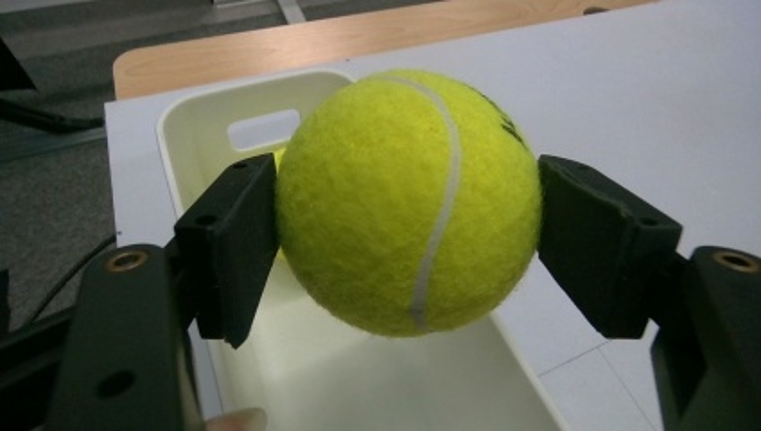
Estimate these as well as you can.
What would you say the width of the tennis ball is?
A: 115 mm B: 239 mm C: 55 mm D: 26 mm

C

